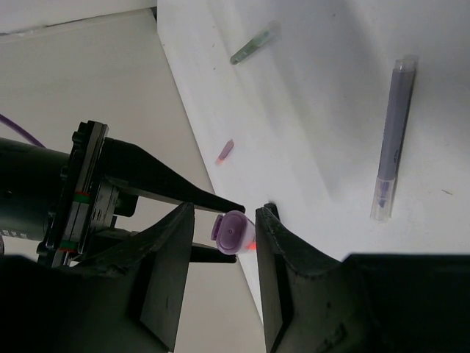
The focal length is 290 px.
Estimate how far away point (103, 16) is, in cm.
74.4
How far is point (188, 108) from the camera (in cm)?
71.9
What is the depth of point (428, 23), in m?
0.155
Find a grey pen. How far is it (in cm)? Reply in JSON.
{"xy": [405, 66], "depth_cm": 16.8}
